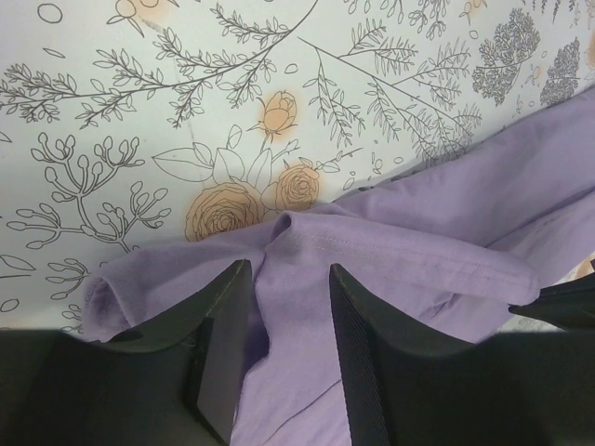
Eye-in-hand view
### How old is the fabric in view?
I can't tell the fabric's age from a photo.

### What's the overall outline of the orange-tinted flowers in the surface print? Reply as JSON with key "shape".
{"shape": "roundish"}

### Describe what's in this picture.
A crumpled light purple cloth lies across a white surface printed with leafy sprigs and orange-tinted flowers, with dark gripper fingers in the foreground.

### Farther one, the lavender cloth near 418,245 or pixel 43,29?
Of the lavender cloth near 418,245 and pixel 43,29, the more distant from the viewpoint is the lavender cloth near 418,245.

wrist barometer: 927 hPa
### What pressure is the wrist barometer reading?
The wrist barometer reads 927 hPa.

